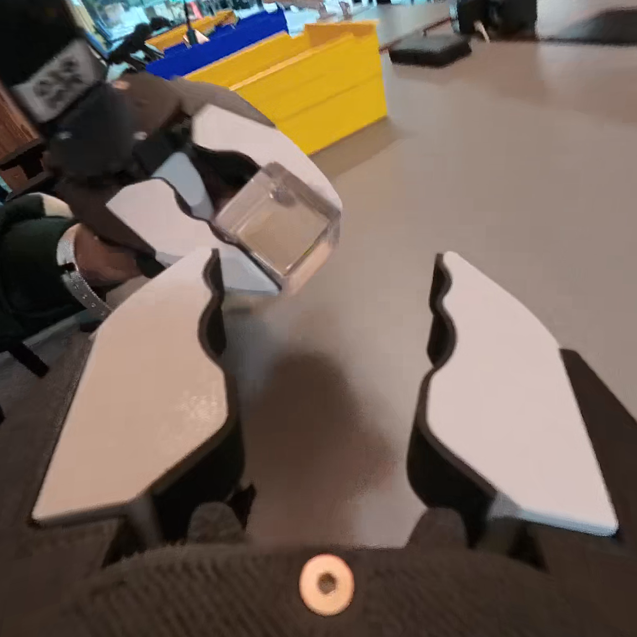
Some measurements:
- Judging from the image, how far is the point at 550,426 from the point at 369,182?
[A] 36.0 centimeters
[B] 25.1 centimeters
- A
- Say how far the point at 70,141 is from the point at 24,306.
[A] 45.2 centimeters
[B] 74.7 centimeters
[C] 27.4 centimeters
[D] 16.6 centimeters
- D
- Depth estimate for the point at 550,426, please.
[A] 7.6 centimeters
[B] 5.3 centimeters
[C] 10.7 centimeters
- A
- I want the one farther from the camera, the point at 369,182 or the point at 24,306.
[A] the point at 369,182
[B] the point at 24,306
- A
